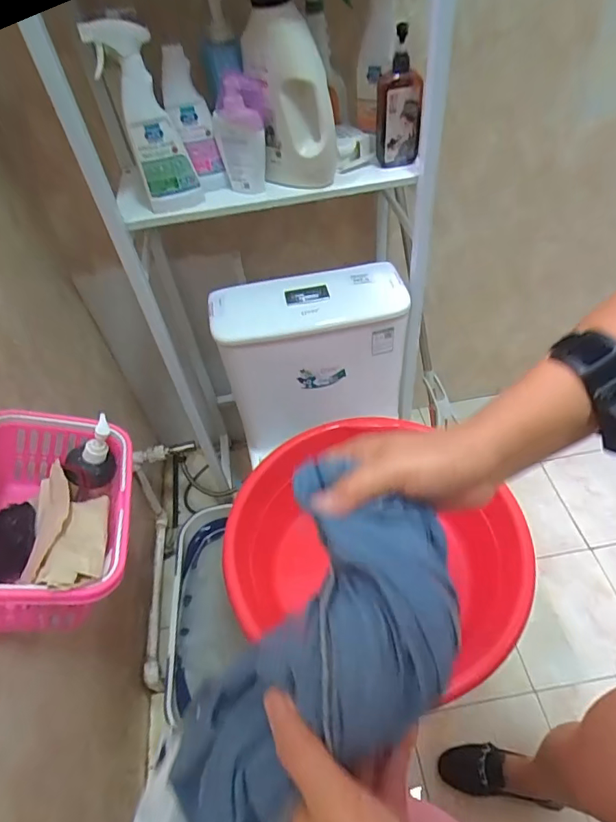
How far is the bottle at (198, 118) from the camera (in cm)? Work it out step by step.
Edges: (161, 47), (219, 189)
Actual size: about 24.2 cm
Size in the image = sqrt((219 - 161)^2 + (189 - 47)^2) = 153 px
Focal length: about 480 px
Depth = focal length * actual size / size in the image = 480 * 24.2 / 153 = 75.9 cm
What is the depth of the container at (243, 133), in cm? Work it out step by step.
Edges: (242, 73), (236, 192)
Actual size: about 18.9 cm
Size in the image = sqrt((242 - 236)^2 + (192 - 73)^2) = 119 px
Depth = focal length * actual size / size in the image = 480 * 18.9 / 119 = 76.2 cm
